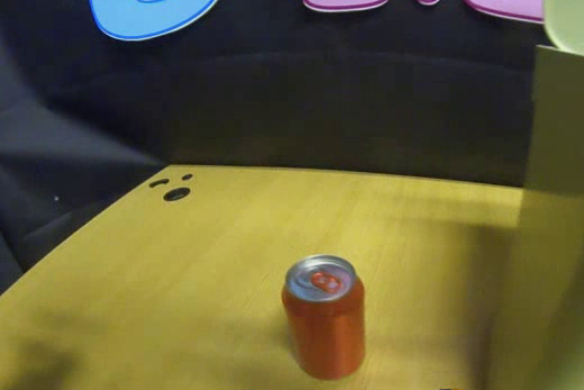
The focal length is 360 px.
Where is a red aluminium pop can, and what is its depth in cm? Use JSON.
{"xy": [324, 293], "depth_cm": 25.0}
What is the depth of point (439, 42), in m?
0.393
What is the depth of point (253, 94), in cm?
54.5
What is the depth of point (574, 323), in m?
0.133
